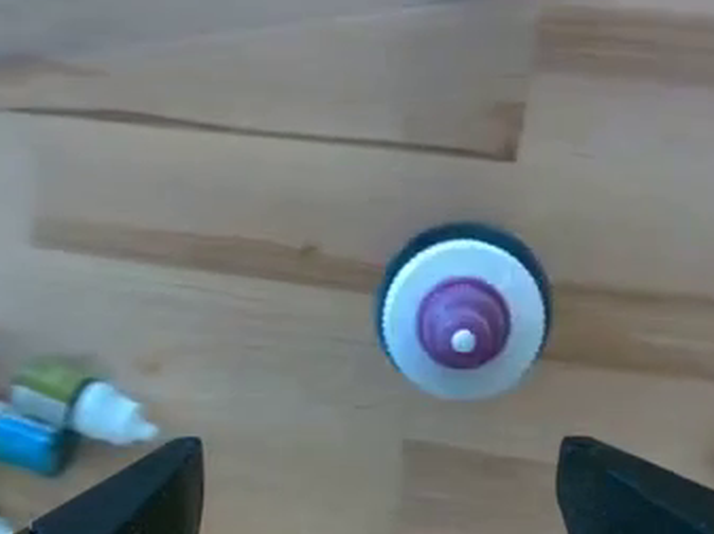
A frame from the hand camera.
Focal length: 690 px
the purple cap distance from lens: 11.0 cm
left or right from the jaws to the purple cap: right
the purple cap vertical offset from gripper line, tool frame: up by 2.5 cm
